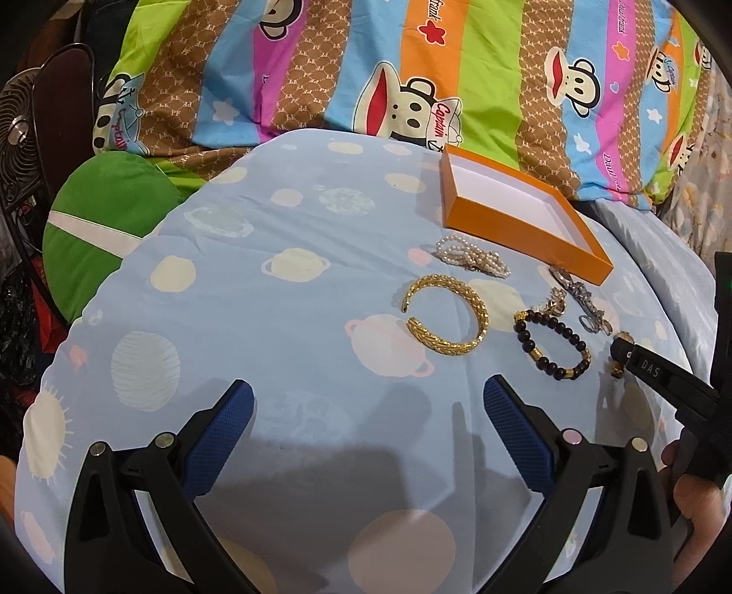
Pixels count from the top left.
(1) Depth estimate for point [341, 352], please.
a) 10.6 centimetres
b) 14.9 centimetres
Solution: b
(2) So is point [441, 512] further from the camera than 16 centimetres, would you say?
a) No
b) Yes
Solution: a
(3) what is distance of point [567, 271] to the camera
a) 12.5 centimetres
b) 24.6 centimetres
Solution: b
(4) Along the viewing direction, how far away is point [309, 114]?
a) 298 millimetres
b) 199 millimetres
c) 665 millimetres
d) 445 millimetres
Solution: d
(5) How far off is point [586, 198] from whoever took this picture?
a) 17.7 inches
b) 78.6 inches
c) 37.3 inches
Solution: a
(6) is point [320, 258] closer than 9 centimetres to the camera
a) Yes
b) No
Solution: b
